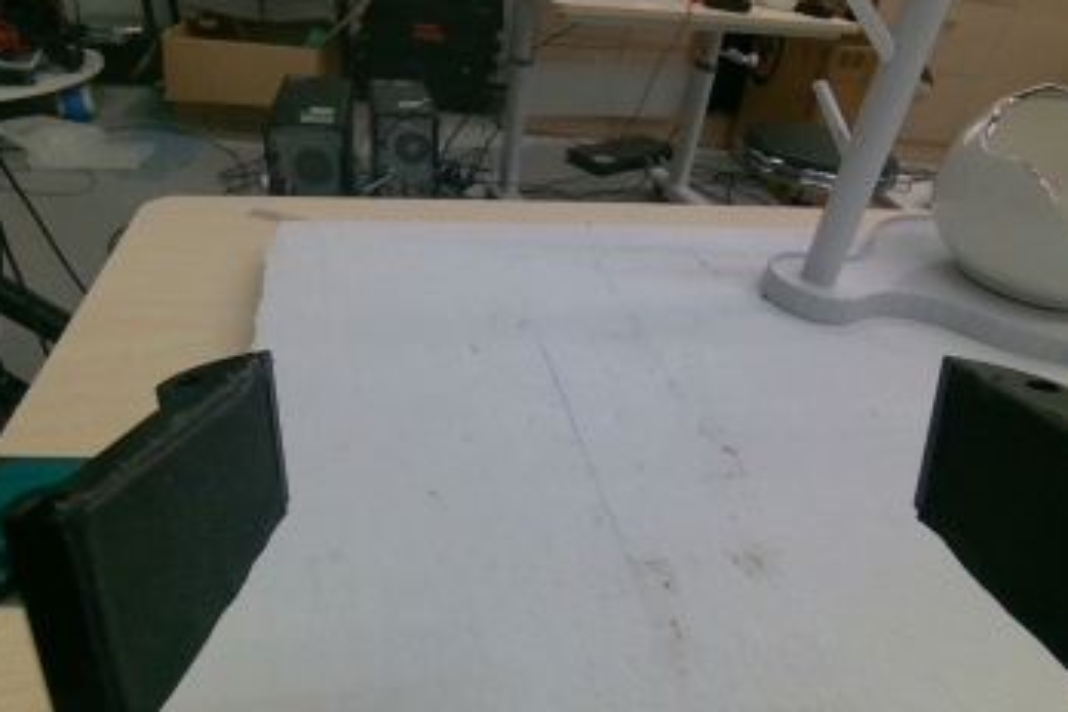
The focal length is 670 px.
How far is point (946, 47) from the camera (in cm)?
261.5
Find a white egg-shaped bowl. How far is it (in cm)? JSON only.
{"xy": [1005, 201], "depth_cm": 35.4}
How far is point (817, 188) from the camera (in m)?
1.264
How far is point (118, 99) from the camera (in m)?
2.451
